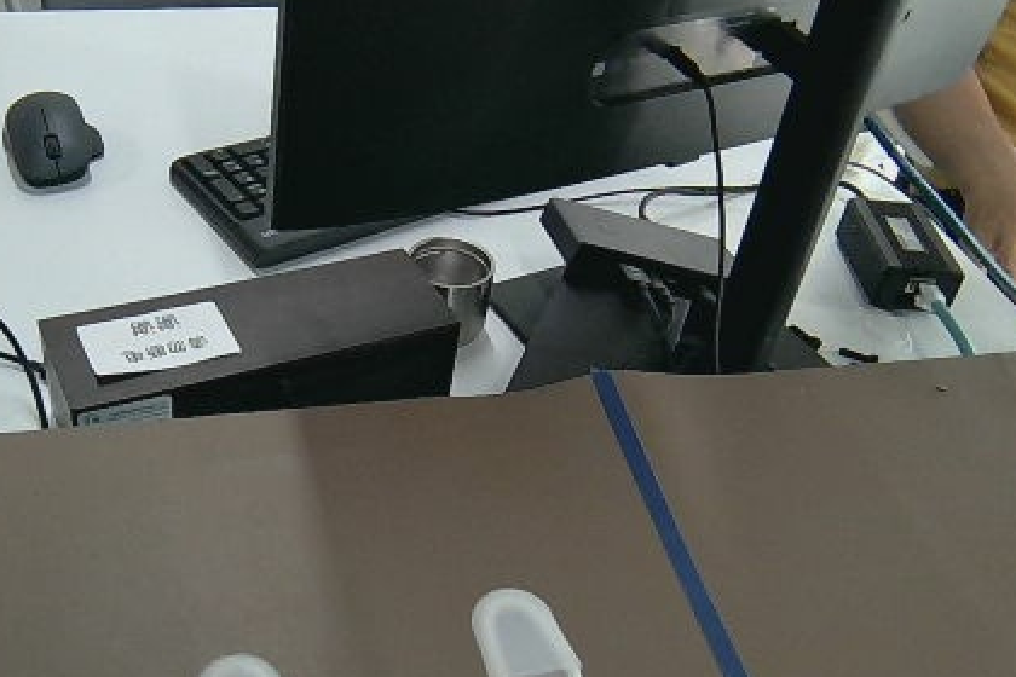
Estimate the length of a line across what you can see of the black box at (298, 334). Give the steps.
True span ≈ 23.0 cm
Opposite edges: (45, 360), (454, 319)
Span in the image = √((454 - 45)² + (360 - 319)²) = 411 px
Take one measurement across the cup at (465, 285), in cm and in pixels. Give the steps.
True span ≈ 6.2 cm
Opposite edges: (439, 237), (483, 318)
Span in the image = √((483 - 439)² + (318 - 237)²) = 92 px
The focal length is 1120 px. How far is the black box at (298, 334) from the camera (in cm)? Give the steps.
Depth = focal length · true span / span in the image = 1120 · 23.0 / 411 = 62.7 cm
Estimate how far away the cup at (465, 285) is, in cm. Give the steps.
Depth = focal length · true span / span in the image = 1120 · 6.2 / 92 = 75.5 cm
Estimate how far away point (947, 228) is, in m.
0.840
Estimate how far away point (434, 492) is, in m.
0.498
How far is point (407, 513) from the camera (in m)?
0.488
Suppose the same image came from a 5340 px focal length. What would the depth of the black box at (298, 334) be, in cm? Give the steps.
Depth = focal length · true span / span in the image = 5340 · 23.0 / 411 = 298.8 cm
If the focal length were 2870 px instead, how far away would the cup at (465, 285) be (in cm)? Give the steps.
Depth = focal length · true span / span in the image = 2870 · 6.2 / 92 = 193.4 cm
